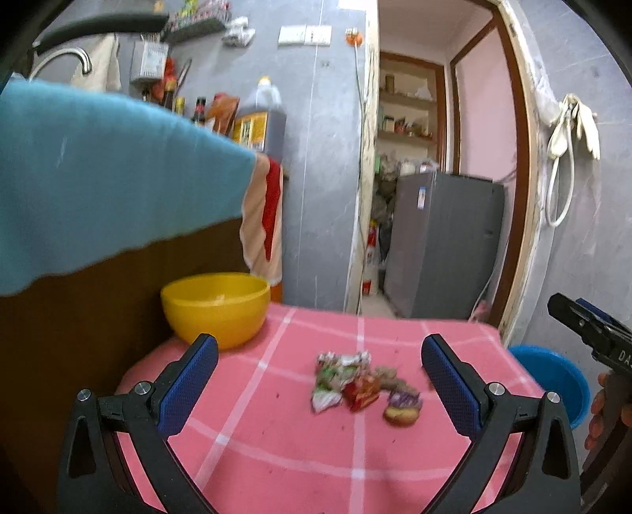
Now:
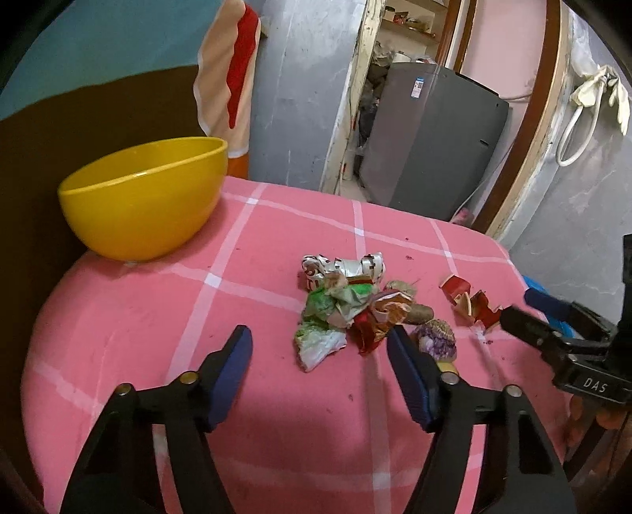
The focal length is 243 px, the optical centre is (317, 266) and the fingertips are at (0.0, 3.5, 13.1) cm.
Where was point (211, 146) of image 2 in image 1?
[258, 286]
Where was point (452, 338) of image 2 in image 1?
[416, 395]
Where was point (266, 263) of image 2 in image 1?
[296, 357]
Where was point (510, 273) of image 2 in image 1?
[490, 348]
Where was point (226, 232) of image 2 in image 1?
[270, 338]
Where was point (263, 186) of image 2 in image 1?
[294, 309]
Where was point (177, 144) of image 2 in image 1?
[234, 280]
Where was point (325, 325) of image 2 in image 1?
[328, 388]
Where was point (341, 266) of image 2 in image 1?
[341, 357]
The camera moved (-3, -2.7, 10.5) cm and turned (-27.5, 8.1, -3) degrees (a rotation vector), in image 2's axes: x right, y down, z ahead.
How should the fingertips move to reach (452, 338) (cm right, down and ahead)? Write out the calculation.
In image 1: (416, 395)
Lens distortion: noticeable, but triangulation still works here
Without the rotation = (416, 395) rotated by (27.5, -8.1, 3) degrees = (365, 269)
Parallax in x = 365 - 452 = -87 px
Pixels from centre = 365 - 317 = 48 px
Depth = (focal length * move right - pixels from centre * move ahead) / parallax = (243 * (-3) - 48 * 10.5) / (-87) = (-729 - 504) / (-87) = -1233 / (-87) = 14.2 cm
Right of the camera ~ 9.2 cm
Down from the camera ~ 4.9 cm
Offset = (right, down, depth) - fingertips = (9.2, 4.9, 14.2) - (0.0, 3.5, 13.1) = (9.2, 1.4, 1.1) cm
Between the fingers? no
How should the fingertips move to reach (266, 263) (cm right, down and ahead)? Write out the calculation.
In image 1: (296, 357)
Lens distortion: too large to triangulate
Depth by eye ~ 17.0 cm
Right of the camera = (x - centre x) * depth / focal length = (266 - 317) * 17.0 / 243 = -3.6 cm
Down from the camera = (y - centre y) * depth / focal length = (263 - 266) * 17.0 / 243 = -0.2 cm
Offset = (right, down, depth) - fingertips = (-3.6, -0.2, 17.0) - (0.0, 3.5, 13.1) = (-3.6, -3.7, 3.9) cm
Between the fingers? no
